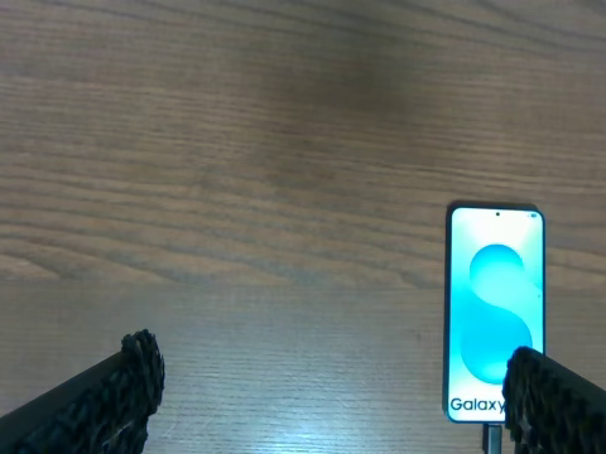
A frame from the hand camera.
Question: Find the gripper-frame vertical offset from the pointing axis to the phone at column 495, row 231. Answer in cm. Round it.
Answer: Go 7 centimetres down.

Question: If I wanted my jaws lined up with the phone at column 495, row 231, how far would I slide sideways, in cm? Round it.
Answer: It's 12 centimetres right.

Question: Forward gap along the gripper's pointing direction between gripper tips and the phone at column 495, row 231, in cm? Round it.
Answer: 20 centimetres.

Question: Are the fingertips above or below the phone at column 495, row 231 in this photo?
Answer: In the photo, the fingertips are below the phone at column 495, row 231.

